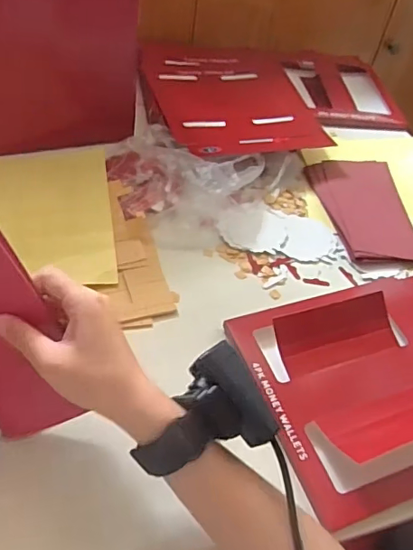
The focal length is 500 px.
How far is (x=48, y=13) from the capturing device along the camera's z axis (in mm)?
537

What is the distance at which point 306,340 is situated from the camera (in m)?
0.51

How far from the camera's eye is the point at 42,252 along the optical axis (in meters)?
0.51

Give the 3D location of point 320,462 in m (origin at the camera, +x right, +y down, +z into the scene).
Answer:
(0.089, 0.148, 0.405)

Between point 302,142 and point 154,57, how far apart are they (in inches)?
11.70

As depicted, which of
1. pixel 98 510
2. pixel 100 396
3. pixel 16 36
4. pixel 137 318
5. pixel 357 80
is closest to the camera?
pixel 100 396

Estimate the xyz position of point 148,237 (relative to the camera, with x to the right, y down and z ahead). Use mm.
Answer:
(-65, -41, 550)

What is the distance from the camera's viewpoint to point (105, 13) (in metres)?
0.55

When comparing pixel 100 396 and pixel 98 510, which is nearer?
pixel 100 396

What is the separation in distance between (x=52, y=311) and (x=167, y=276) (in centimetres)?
18.8

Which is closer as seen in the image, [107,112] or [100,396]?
[100,396]

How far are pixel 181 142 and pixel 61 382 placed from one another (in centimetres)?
38.4

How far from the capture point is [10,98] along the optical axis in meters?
0.57

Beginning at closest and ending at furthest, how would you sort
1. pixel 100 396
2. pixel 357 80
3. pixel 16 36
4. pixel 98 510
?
pixel 100 396
pixel 98 510
pixel 16 36
pixel 357 80

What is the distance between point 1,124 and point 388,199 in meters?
0.48

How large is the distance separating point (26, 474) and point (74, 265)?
7.95 inches

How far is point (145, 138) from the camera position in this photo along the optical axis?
631 millimetres

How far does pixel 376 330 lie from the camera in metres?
0.50

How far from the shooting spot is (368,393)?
0.48 meters

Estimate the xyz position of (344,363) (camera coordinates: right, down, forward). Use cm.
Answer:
(13.3, 8.6, 49.7)

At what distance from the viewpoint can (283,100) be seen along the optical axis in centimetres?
72.5

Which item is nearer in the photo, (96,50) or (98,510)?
(98,510)

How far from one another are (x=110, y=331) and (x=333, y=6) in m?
0.85
